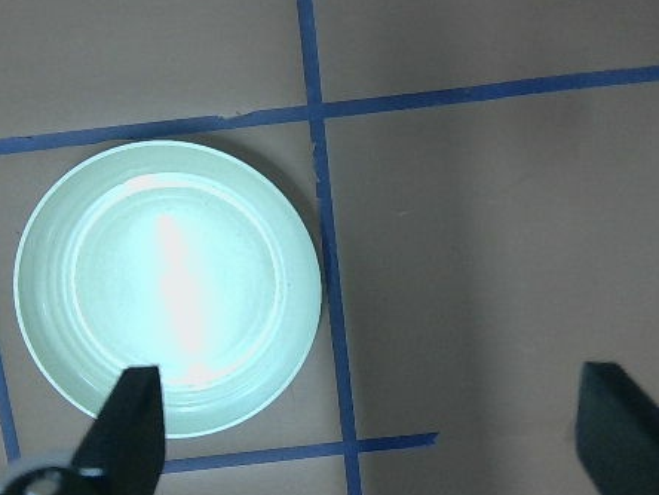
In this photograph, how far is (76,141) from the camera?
0.45 m

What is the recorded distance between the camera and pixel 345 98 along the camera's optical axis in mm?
449

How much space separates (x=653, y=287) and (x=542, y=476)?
0.16 m

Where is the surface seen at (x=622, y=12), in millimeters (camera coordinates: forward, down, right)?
(441, -150, 188)

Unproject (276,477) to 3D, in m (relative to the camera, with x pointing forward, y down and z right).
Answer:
(0.505, 0.165, -0.038)

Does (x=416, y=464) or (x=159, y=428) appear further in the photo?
(x=416, y=464)

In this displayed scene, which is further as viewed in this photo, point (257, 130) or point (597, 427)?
point (257, 130)

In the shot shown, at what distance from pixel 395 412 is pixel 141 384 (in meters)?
0.38

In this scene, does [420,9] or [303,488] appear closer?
[420,9]

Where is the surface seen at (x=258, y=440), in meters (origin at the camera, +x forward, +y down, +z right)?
(0.499, 0.137, -0.050)

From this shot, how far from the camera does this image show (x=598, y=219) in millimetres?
470

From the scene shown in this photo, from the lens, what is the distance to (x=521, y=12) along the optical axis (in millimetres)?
439

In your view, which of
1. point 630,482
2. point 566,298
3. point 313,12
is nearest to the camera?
point 630,482

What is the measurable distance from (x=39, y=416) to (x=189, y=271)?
153mm

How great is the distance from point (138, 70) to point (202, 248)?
0.12m

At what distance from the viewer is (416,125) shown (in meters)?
0.45

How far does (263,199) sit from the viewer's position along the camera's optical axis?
0.45 metres

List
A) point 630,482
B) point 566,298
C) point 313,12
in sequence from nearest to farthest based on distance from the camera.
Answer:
point 630,482 → point 313,12 → point 566,298

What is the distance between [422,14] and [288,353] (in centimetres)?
23.7

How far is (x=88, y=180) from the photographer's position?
1.442 ft

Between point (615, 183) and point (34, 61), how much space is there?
38.9cm

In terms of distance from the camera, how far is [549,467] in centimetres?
50.9

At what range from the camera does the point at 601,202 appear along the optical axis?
1.533ft
